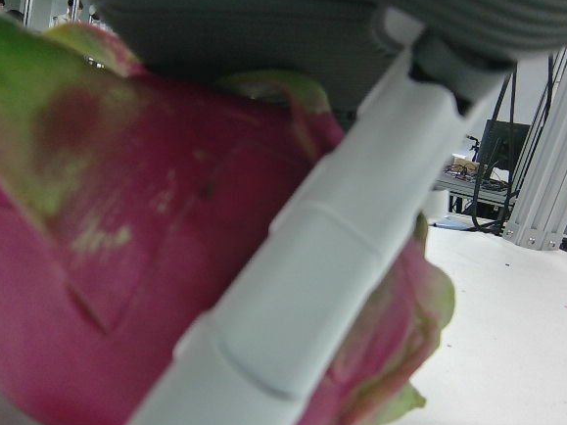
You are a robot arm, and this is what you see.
When you look at this picture and think about how far things are from the camera, which would you say is nearer, pixel [231, 396] or pixel [27, 193]? -> pixel [231, 396]
From where this photo was taken, how far away is the pink dragon fruit at [113, 304]? A rough figure will do. -> 8 cm
What's the z-distance of pixel [54, 274] from the camera? A rough figure will do. -> 8 cm
how far apart pixel [42, 131] and pixel [27, 193]
A rough figure will do. -> 1 cm
Pixel [219, 116] — depth? A rough figure will do. -> 9 cm
What's the distance between pixel [424, 42] and the pink dragon fruit at [113, 304]? A rough figure will do. -> 7 cm
Give me the direct distance from pixel [231, 396] to pixel [245, 104]. A rough figure will do. -> 6 cm
How do pixel [424, 42] and pixel [245, 104] compare, which is closer to the camera? -> pixel [424, 42]
